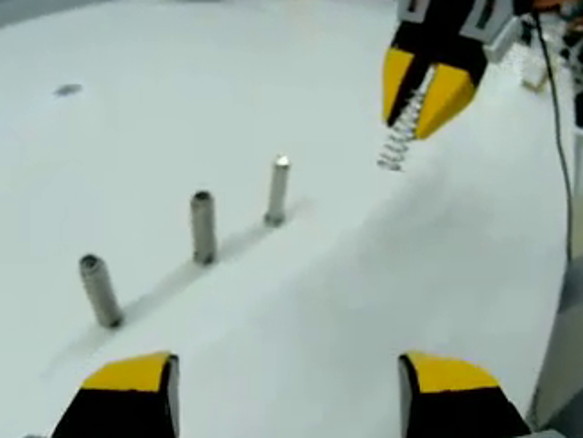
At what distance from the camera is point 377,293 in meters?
0.26

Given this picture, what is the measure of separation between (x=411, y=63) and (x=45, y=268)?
281 mm

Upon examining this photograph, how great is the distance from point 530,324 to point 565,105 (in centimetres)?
77.9

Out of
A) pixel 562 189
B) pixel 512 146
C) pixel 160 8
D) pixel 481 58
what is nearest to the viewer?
pixel 481 58

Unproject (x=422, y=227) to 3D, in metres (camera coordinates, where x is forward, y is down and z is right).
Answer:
(0.324, 0.009, 0.116)

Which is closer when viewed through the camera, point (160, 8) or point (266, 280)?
point (266, 280)

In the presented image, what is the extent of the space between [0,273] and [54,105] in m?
0.27

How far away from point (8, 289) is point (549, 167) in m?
0.63

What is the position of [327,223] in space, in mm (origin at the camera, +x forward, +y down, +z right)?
(311, 4, 29)

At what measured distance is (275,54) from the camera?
0.61 meters

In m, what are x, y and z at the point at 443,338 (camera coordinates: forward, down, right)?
(0.239, 0.084, 0.104)

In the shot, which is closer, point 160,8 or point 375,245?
point 375,245

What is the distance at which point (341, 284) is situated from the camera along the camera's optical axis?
0.27 m

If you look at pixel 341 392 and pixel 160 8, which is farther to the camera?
pixel 160 8

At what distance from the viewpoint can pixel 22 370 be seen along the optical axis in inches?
6.80

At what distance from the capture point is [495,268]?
295 mm

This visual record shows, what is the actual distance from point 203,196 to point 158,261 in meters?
0.06

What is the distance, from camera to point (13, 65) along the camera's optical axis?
48.6cm

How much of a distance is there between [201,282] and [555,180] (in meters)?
0.47

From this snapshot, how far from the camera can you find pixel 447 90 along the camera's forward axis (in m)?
0.19

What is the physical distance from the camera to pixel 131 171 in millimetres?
325

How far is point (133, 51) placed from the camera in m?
0.56

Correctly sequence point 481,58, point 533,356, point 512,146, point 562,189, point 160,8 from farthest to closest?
1. point 160,8
2. point 512,146
3. point 562,189
4. point 533,356
5. point 481,58
